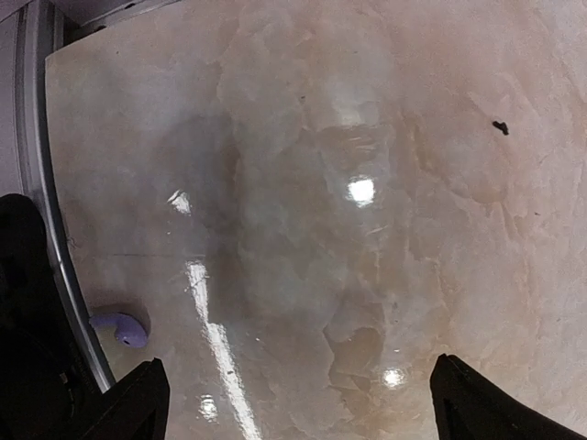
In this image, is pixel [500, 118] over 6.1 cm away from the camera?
yes
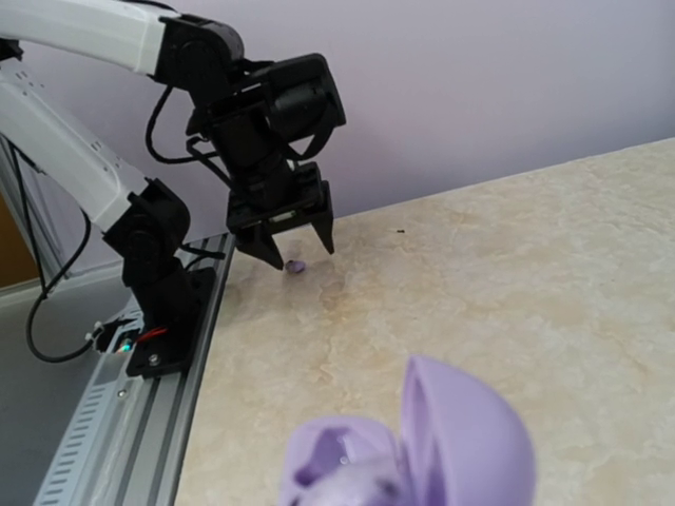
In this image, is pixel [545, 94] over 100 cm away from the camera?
no
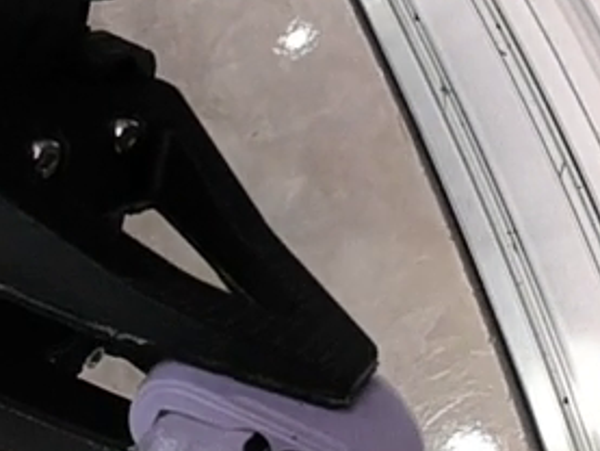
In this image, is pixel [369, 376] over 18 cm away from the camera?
no
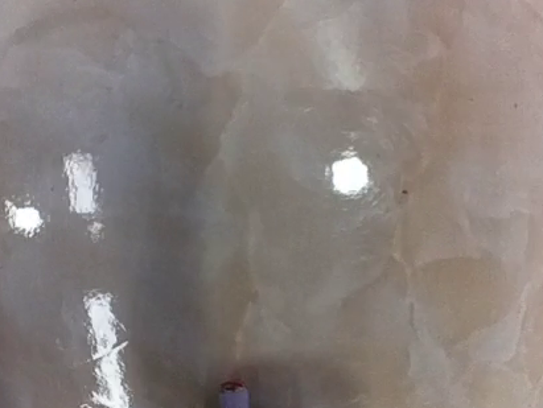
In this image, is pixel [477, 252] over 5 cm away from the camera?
yes
